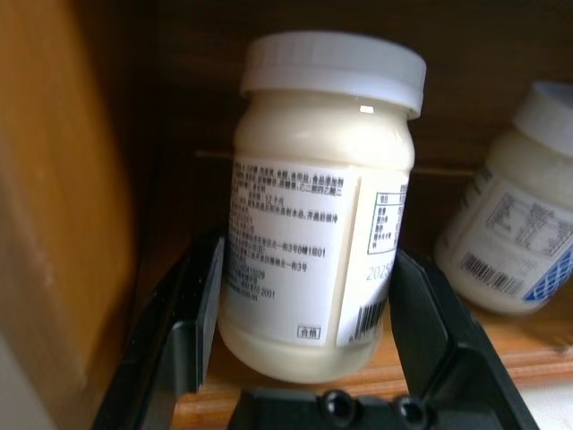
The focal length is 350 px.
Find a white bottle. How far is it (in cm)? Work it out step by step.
Pixel: (325, 150)
Endpoints: (291, 381), (340, 33)
Apparent size = √((340 − 291)² + (381 − 33)²) = 351 px
Real size ≈ 8.2 cm
Distance from the camera = focal length × real size / apparent size = 350 × 8.2 / 351 = 8.2 cm
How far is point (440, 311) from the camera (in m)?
0.074
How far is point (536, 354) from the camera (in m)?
0.137
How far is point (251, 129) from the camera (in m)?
0.083
